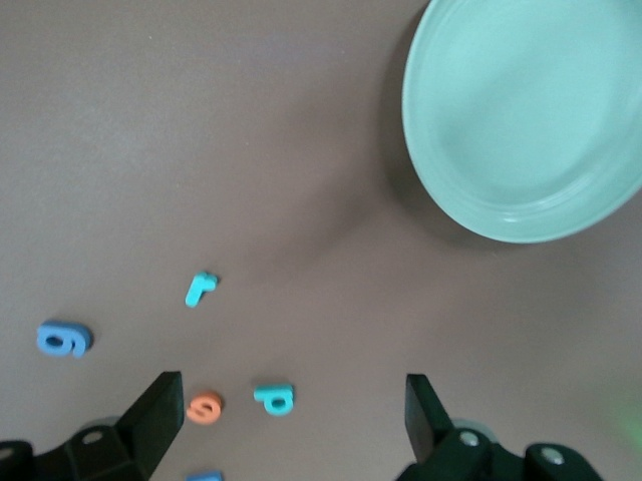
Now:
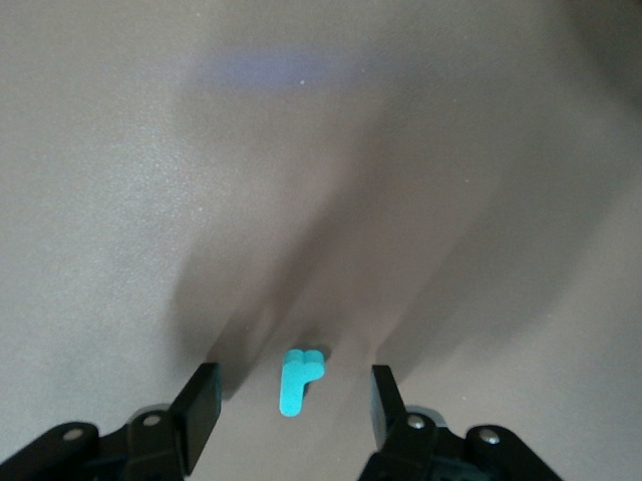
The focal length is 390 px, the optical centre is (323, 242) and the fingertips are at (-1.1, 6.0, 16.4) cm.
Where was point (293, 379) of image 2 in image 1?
[196, 286]
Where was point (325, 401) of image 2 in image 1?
[212, 303]
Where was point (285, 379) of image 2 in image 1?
[192, 286]
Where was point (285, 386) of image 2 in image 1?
[191, 289]
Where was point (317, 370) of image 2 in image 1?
[211, 284]
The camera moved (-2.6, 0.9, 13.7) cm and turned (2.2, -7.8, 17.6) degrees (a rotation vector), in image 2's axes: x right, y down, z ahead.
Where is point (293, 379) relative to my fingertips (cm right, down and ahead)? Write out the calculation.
Same point in image 1: (196, 286)
Lens distortion: small
With the camera's turn undone = (196, 286) rotated by (-2.2, 7.8, -17.6) degrees = (272, 327)
Parallax in y = 327 - 379 = -52 px
Pixels from centre = 327 - 242 = 85 px
Depth = (focal length × move down - pixels from centre × move ahead) / parallax = (390 × 0.9 - 85 × 13.7) / (-52) = (351 - 1164.5) / (-52) = -813.5 / (-52) = 15.6 cm
Right of the camera = (x - centre x) × depth / focal length = (293 - 323) × 15.6 / 390 = -1.2 cm
Down from the camera = (y - centre y) × depth / focal length = (379 - 242) × 15.6 / 390 = 5.5 cm
From the fingertips = (right, down, depth) - fingertips = (-1.2, 5.5, 15.6) - (-1.1, 6.0, 16.4) = (-0.1, -0.5, -0.8) cm
Would the fingertips close on that exact spot? yes
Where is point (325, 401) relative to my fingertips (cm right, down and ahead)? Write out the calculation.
Same point in image 1: (212, 303)
Lens distortion: small
With the camera's turn undone = (212, 303) rotated by (-2.2, 7.8, -17.6) degrees = (291, 339)
Parallax in y = 339 - 401 = -62 px
Pixels from centre = 339 - 242 = 97 px
Depth = (focal length × move down - pixels from centre × move ahead) / parallax = (390 × 0.9 - 97 × 13.7) / (-62) = (351 - 1328.9) / (-62) = -977.9 / (-62) = 15.8 cm
Right of the camera = (x - centre x) × depth / focal length = (325 - 323) × 15.8 / 390 = 0.1 cm
Down from the camera = (y - centre y) × depth / focal length = (401 - 242) × 15.8 / 390 = 6.4 cm
From the fingertips = (right, down, depth) - fingertips = (0.1, 6.4, 15.8) - (-1.1, 6.0, 16.4) = (1.2, 0.4, -0.6) cm
Would the fingertips close on that exact spot? yes
